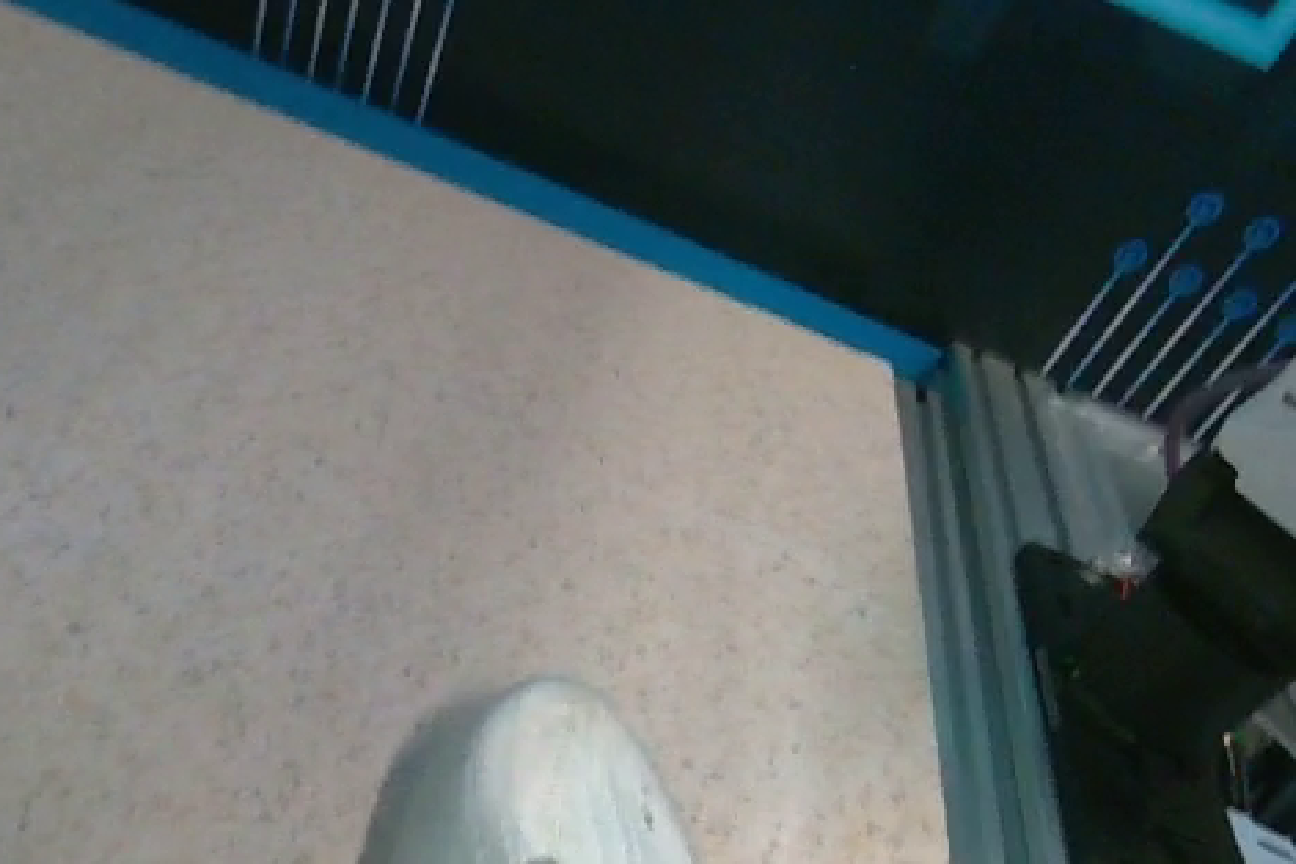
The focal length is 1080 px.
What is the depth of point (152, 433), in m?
0.385
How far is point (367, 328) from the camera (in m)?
0.479
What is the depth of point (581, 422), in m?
0.480
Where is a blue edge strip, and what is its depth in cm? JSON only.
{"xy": [160, 39], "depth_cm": 66.0}
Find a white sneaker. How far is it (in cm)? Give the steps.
Position in the image: (510, 782)
Edges: (374, 813), (677, 817)
Size in the image = √((677 − 374)² + (817 − 813)²) = 303 px
Physical size ≈ 8.9 cm
Distance from the camera = focal length × physical size / size in the image = 1080 × 8.9 / 303 = 31.7 cm
